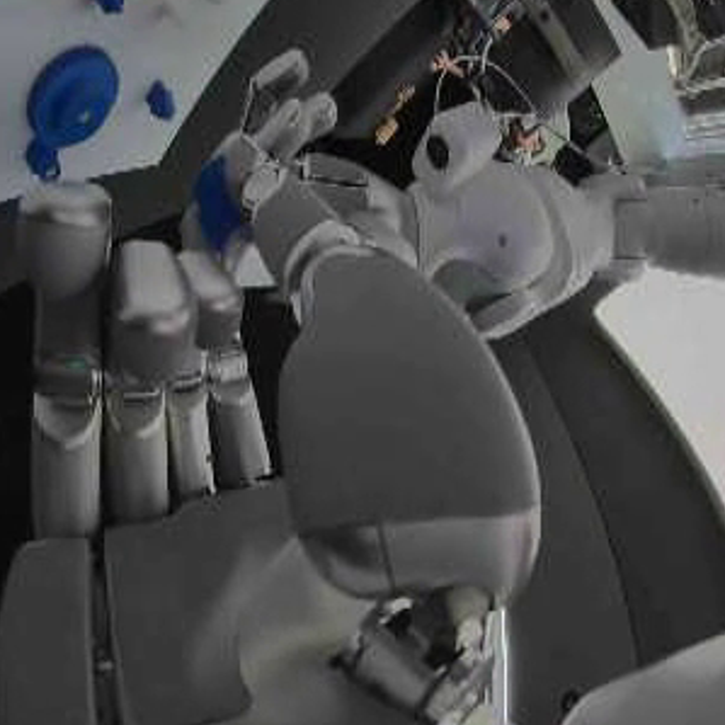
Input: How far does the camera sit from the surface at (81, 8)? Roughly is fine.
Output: It's 7 cm away.
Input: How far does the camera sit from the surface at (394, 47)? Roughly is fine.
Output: It's 101 cm away.
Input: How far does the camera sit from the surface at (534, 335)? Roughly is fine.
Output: It's 238 cm away.
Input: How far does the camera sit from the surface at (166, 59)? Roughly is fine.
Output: It's 16 cm away.
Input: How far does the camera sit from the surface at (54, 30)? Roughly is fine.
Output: It's 7 cm away.
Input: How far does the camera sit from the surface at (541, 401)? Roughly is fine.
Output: It's 226 cm away.
